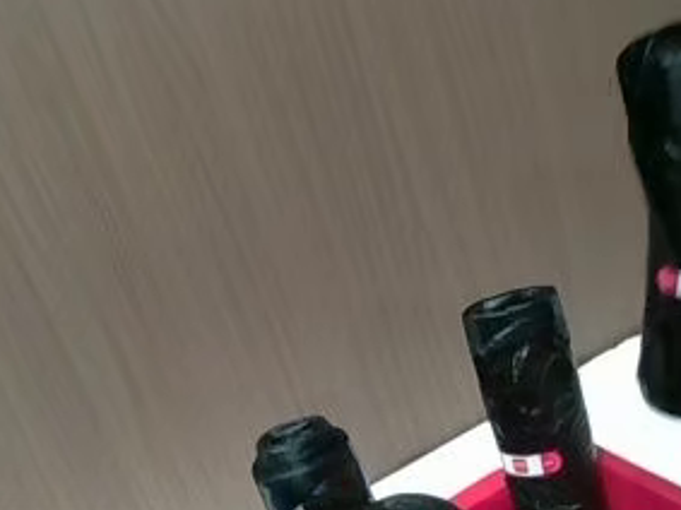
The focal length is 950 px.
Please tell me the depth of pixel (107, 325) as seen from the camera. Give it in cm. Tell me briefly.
Relative to the camera, pixel (107, 325) sits at a depth of 54.7 centimetres.
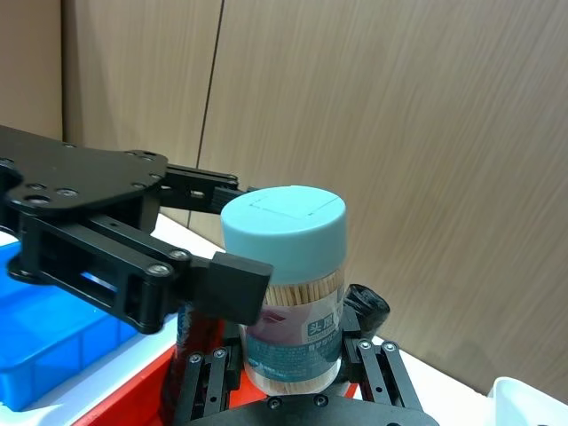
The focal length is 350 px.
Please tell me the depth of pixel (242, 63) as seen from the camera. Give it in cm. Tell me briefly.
Relative to the camera, pixel (242, 63) sits at a depth of 56.3 centimetres.
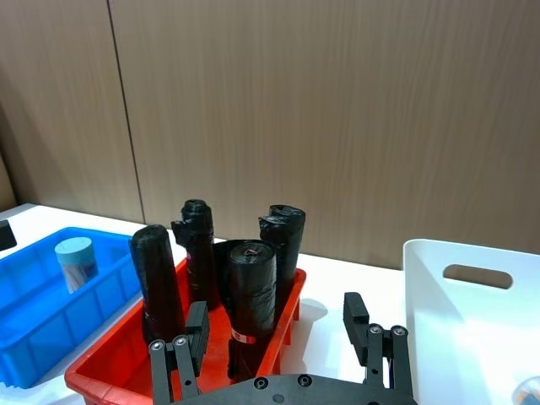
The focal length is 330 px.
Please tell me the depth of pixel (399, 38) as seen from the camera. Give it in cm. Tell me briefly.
Relative to the camera, pixel (399, 38) sits at a depth of 45.4 centimetres.
